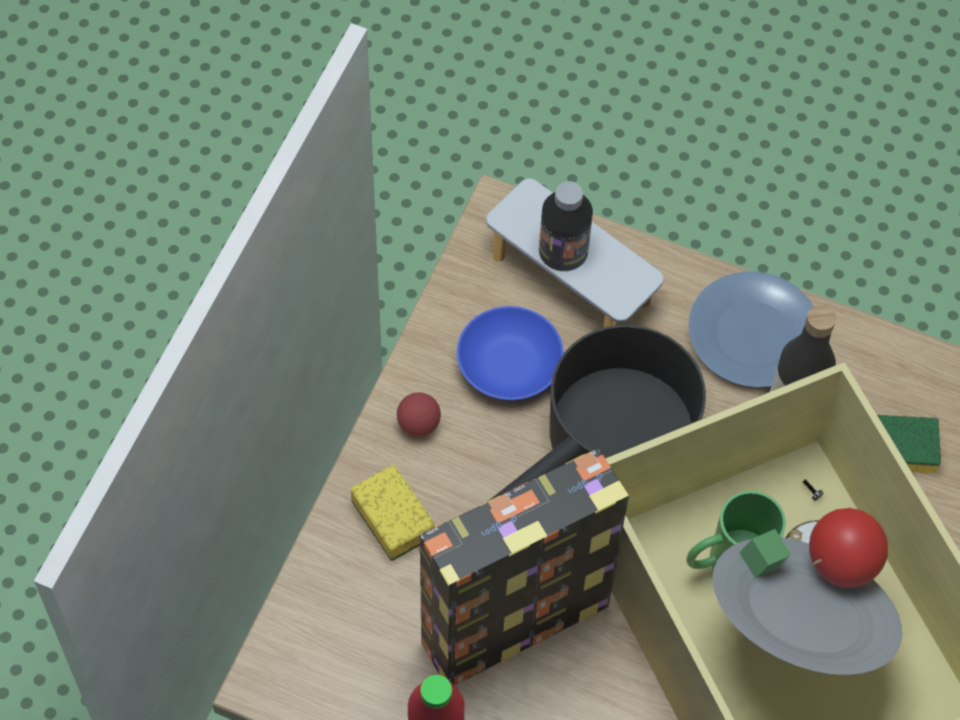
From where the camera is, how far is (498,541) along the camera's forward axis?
205.6 centimetres

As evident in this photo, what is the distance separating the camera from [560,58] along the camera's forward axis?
347.3cm

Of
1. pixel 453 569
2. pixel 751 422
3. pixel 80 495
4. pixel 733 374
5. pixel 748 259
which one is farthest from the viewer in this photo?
pixel 748 259

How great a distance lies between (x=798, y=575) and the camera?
223.7 cm

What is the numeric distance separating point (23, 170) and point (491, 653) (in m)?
1.443

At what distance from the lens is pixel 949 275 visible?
10.783 feet

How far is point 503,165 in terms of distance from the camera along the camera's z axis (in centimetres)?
337.0

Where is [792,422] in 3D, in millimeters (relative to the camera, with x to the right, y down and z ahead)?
(341, 68, 2346)

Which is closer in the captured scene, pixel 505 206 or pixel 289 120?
pixel 505 206

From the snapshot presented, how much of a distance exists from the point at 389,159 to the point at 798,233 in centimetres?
64.7

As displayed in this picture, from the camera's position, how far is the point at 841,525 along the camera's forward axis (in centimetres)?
218.7

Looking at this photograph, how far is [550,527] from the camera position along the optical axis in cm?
206.4

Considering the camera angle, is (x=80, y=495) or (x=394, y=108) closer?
(x=80, y=495)

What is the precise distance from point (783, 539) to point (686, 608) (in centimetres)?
14.1

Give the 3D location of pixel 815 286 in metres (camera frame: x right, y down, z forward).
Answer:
(0.511, -0.112, 3.273)

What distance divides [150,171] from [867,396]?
4.433ft

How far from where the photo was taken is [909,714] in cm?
227.2
